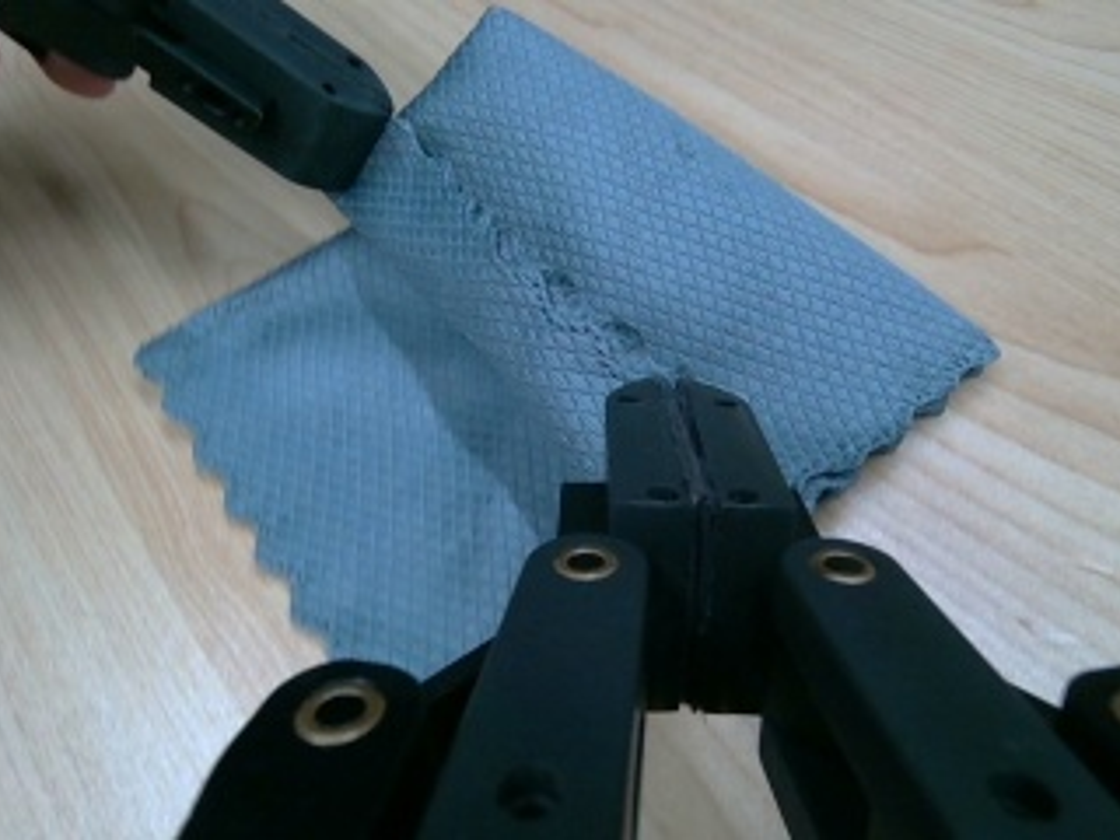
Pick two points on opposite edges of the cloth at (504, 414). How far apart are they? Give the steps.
Real span ≈ 12.0 cm
Opposite edges: (295, 617), (755, 172)
Span in pixels = √((755 - 295)² + (617 - 172)²) = 640 px
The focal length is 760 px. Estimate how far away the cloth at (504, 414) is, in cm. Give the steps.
Depth = focal length · real span / span in pixels = 760 · 12.0 / 640 = 14.2 cm
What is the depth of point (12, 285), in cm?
18.3
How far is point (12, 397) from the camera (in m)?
0.163
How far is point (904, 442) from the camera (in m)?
0.141
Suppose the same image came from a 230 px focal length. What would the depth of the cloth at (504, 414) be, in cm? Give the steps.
Depth = focal length · real span / span in pixels = 230 · 12.0 / 640 = 4.3 cm
